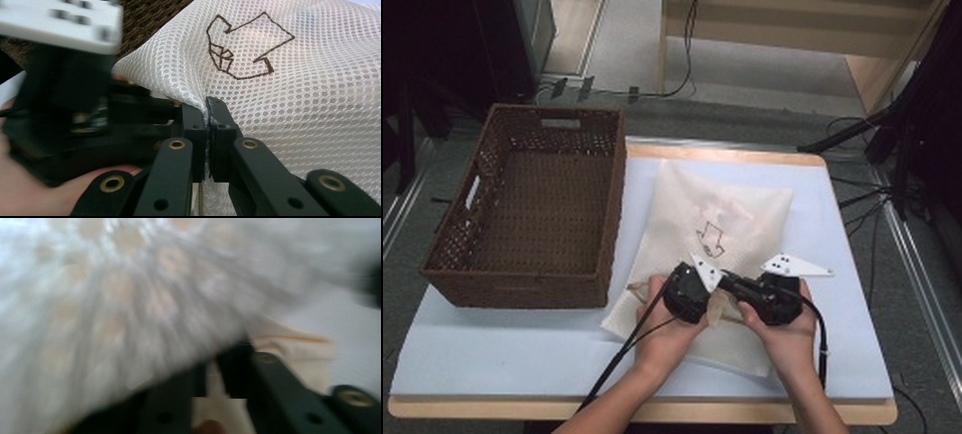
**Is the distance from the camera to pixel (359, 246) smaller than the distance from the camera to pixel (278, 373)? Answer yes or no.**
no

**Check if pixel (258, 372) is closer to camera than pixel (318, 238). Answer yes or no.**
yes

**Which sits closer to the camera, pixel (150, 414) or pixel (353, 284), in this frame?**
pixel (150, 414)

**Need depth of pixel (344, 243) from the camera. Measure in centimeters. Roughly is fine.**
approximately 17 centimeters

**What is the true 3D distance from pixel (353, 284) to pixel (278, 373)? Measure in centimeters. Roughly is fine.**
approximately 13 centimeters

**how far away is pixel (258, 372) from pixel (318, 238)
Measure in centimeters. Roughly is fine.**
approximately 18 centimeters

